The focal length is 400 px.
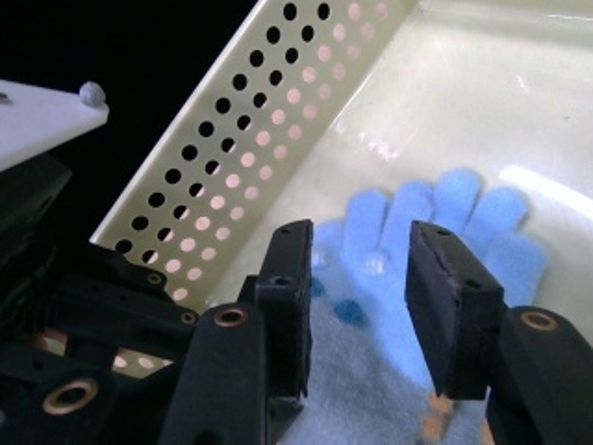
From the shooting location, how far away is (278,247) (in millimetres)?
89

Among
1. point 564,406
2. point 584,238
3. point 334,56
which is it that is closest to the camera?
point 564,406

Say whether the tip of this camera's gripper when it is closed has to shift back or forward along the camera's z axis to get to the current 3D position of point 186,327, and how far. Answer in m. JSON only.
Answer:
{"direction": "forward", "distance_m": 0.040}

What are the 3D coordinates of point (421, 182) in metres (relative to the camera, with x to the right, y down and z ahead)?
(0.065, -0.020, 0.204)

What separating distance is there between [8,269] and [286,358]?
10.9 cm

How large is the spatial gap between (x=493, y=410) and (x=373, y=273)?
124mm

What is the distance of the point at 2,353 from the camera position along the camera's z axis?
0.095 m

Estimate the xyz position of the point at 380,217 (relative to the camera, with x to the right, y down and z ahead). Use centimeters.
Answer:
(4.3, -0.2, 20.3)

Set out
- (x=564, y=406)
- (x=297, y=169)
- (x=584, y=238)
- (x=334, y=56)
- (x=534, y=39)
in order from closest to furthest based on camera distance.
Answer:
1. (x=564, y=406)
2. (x=584, y=238)
3. (x=534, y=39)
4. (x=334, y=56)
5. (x=297, y=169)

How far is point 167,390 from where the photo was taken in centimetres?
6.5

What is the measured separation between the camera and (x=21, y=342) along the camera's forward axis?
4.77 inches

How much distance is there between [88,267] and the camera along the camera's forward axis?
156mm

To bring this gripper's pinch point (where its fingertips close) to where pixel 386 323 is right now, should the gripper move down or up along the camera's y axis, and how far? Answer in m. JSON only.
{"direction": "down", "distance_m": 0.038}

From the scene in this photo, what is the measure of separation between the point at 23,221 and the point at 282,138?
145 mm

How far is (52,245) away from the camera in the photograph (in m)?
0.151

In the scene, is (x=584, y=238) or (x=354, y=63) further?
(x=354, y=63)

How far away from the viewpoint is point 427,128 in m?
0.215

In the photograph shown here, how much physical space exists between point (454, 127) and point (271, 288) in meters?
0.170

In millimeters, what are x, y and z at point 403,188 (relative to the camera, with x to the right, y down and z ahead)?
(56, -18, 208)

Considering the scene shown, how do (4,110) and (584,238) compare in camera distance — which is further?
(584,238)

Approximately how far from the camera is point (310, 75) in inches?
9.16

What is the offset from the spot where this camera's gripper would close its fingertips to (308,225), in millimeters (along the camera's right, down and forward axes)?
(-12, -6, -8)

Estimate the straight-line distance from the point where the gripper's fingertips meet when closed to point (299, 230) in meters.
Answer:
0.021

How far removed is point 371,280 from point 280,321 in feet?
0.400

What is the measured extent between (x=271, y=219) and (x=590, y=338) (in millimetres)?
175

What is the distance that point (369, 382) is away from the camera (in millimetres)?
166

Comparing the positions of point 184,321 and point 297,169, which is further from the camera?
point 297,169
